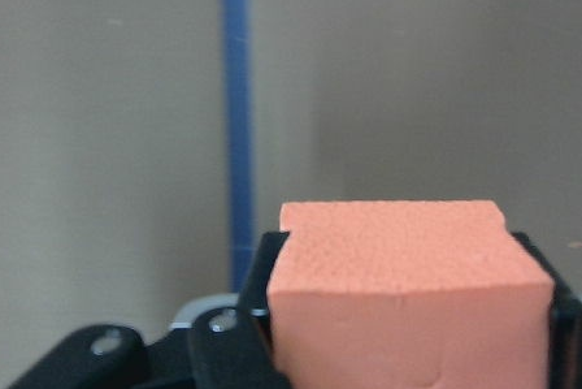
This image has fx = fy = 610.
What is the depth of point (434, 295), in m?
0.12
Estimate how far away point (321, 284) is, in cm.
11.8
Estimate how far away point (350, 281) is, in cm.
12.0
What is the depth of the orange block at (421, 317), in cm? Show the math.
True span: about 5.2 cm
Edge pixels: (272, 317), (547, 317)
Span in the image = 547 - 272 = 275 px
Distance from the camera = focal length * true span / span in the image = 610 * 5.2 / 275 = 11.5 cm
